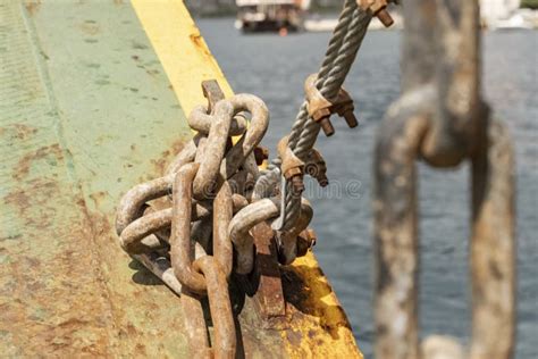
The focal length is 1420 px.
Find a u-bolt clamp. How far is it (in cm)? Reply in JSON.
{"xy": [328, 107], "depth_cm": 161.3}
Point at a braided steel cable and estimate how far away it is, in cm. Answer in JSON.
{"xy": [328, 93], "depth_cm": 161.9}
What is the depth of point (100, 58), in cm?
215.0
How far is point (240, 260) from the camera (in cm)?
174.5
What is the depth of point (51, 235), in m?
1.797
